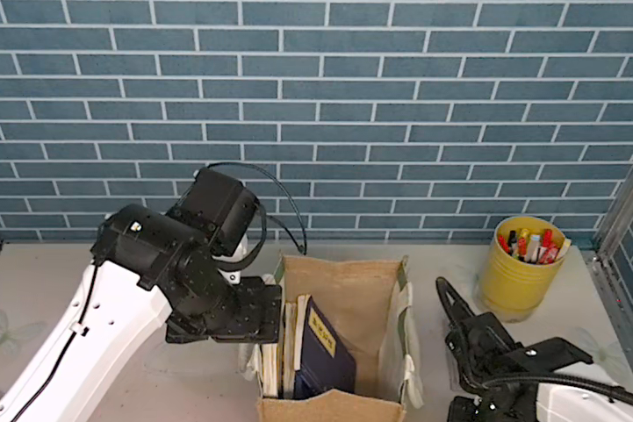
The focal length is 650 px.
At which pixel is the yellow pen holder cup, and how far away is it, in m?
(527, 253), 1.065 m
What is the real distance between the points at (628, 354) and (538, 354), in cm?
57.4
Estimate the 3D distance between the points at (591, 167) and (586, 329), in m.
0.288
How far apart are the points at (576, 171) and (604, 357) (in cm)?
33.2
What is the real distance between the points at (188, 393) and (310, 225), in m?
0.424
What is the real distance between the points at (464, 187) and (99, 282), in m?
0.853
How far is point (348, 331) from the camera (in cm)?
100.0
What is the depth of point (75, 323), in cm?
48.7
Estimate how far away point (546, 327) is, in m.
1.117
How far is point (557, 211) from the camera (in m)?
1.224
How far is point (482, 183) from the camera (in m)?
1.166
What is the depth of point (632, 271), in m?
1.204
